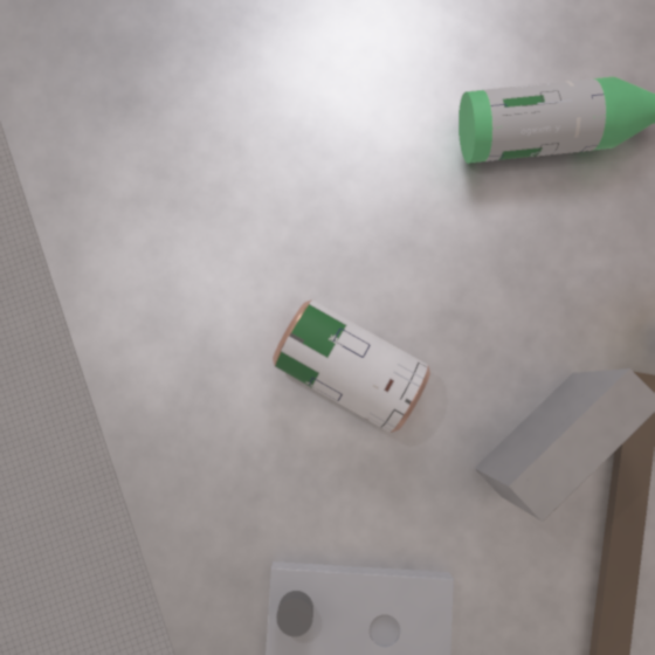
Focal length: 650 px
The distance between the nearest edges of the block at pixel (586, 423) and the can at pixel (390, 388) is 0.080 metres.
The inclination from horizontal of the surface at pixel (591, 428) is 0 deg.
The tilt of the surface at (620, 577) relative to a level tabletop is 0 deg.
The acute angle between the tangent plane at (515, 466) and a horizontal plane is 90 deg.
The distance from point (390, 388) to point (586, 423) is 0.148 metres.
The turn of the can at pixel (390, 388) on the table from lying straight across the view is 30 deg.
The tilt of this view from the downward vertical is 6 deg.
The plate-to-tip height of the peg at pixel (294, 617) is 0.022 metres.
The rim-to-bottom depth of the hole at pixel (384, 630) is 0.005 metres.
